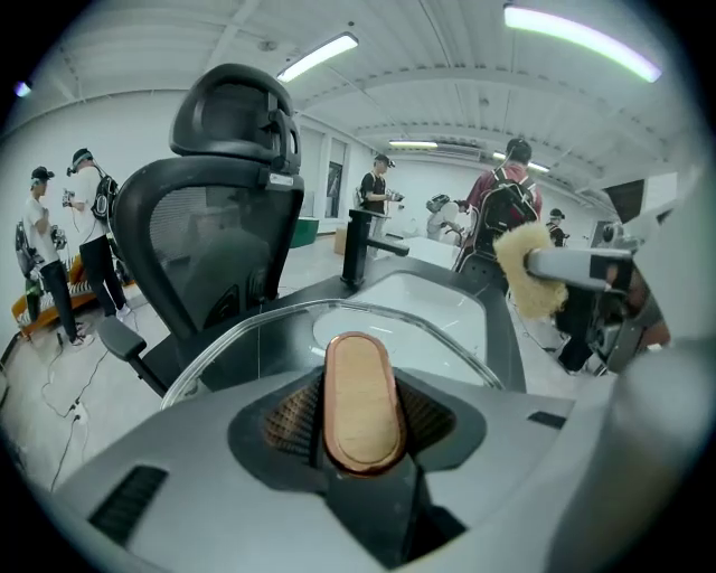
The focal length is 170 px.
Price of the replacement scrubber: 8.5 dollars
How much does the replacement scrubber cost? The replacement scrubber costs 8.5 dollars.
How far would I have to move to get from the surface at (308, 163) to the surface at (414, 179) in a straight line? 2.66 metres
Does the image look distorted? Yes, it has a strong fisheye distortion with dark corners.
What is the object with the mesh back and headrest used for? It is normally used for sitting on.
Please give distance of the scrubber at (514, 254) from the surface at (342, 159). 5.19 metres
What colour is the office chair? The office chair is black.
